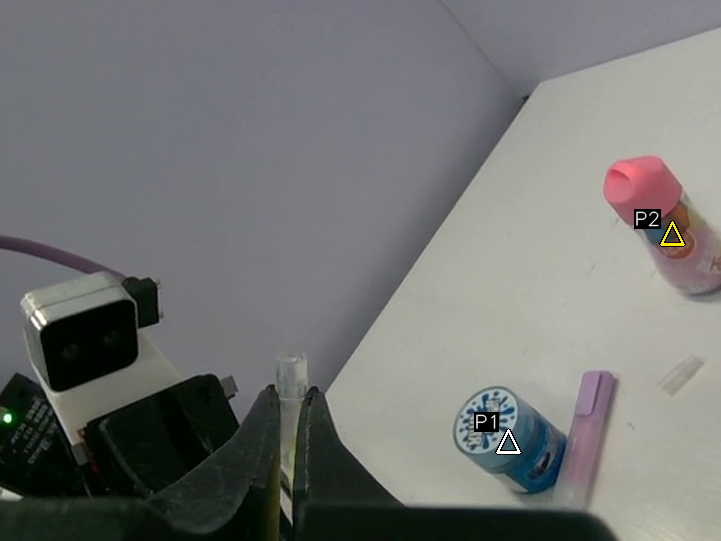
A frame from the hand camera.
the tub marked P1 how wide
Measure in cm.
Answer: 6.0
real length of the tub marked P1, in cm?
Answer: 8.9
